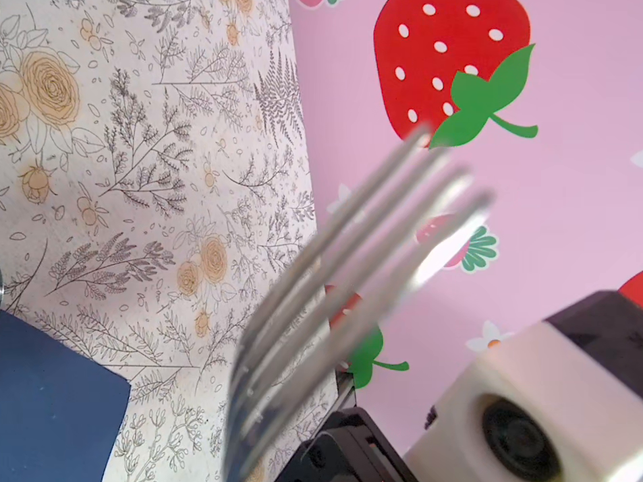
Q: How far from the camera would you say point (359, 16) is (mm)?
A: roughly 622 millimeters
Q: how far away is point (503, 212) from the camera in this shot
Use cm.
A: roughly 60 centimeters
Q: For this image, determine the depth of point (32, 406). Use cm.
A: roughly 22 centimeters
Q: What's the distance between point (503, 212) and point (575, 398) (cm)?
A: roughly 53 centimeters
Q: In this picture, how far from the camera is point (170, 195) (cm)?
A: roughly 34 centimeters
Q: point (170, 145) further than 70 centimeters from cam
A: no
